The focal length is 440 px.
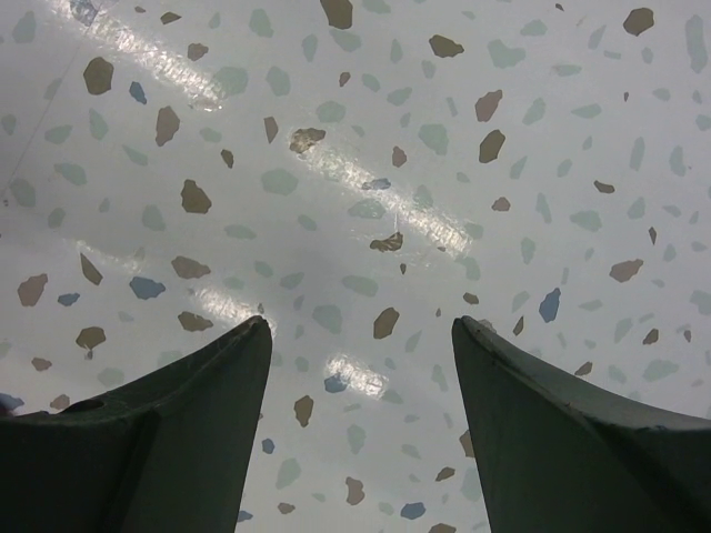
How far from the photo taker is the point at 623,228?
0.267 metres

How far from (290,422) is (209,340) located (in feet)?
0.225

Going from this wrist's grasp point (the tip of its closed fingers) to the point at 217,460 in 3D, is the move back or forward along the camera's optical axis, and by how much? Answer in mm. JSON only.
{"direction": "back", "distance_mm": 52}

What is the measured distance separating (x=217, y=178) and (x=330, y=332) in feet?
0.352

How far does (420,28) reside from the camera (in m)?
0.238

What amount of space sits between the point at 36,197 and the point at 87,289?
5.5 centimetres

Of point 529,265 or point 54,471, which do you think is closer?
point 54,471

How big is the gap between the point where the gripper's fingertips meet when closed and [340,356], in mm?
115

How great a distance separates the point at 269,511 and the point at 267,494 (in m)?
0.011

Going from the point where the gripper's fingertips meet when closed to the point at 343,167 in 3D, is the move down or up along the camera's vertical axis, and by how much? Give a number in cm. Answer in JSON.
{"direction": "up", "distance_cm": 7.7}

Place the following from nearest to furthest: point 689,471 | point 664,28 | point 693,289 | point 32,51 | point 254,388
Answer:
point 689,471 < point 254,388 < point 32,51 < point 664,28 < point 693,289

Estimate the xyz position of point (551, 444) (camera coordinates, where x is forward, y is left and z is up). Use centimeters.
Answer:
(7.2, -3.1, -2.9)

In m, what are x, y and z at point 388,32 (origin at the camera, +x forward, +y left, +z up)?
(0.237, -0.013, 0.131)

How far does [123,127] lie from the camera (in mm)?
229

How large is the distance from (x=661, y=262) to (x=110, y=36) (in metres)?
0.342

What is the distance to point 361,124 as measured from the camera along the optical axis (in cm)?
24.2

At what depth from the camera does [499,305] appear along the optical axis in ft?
0.870

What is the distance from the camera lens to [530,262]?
263 millimetres

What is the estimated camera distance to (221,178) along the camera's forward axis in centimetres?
23.8

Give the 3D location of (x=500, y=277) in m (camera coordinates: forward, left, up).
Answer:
(0.263, -0.082, -0.002)

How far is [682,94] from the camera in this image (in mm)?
259

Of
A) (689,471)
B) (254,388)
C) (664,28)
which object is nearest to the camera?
(689,471)

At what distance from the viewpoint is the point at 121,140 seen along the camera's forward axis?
23.0cm

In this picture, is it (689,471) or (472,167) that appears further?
(472,167)

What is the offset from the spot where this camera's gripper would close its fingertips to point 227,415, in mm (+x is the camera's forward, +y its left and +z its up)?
(-45, 31, -16)

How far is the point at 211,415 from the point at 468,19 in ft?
0.798

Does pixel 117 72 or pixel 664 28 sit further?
pixel 664 28
